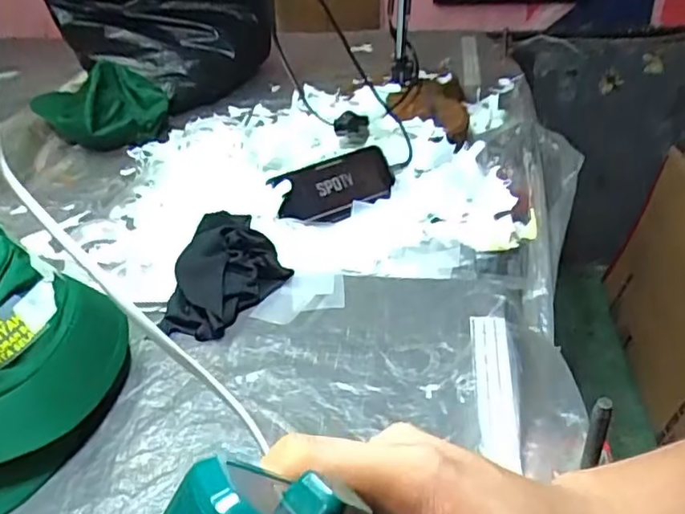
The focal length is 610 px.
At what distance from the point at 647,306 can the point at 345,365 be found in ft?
4.644

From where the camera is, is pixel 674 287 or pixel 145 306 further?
pixel 674 287

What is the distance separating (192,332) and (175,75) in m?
0.651

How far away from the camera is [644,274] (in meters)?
1.706

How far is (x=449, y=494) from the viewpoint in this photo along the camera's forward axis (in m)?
0.190

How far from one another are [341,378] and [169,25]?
32.65 inches

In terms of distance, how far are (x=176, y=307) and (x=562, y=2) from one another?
1.627 m

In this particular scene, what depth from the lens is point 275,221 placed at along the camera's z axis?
2.283ft

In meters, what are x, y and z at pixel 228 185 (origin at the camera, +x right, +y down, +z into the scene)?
(-0.142, -0.088, 0.754)

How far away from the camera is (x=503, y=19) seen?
5.296 ft

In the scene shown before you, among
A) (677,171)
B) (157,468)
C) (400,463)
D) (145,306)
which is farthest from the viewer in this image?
(677,171)

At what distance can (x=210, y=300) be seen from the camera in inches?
23.07

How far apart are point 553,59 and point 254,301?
54.39 inches

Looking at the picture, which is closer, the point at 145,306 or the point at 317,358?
the point at 317,358

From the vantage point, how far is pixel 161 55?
1078 mm

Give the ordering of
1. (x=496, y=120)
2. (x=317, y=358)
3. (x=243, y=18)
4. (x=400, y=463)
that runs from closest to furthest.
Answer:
(x=400, y=463) → (x=317, y=358) → (x=496, y=120) → (x=243, y=18)

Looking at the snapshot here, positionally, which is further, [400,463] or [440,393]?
[440,393]

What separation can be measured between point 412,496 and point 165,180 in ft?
2.354

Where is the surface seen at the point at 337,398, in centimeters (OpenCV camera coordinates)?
(-0.4, 11.9, 50.8)

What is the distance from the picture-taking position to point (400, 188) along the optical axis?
0.755 m

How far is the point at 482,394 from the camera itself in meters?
0.485

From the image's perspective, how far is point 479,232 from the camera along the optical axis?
2.294 feet

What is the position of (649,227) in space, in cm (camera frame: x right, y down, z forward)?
(85.5, -8.2, 168.7)
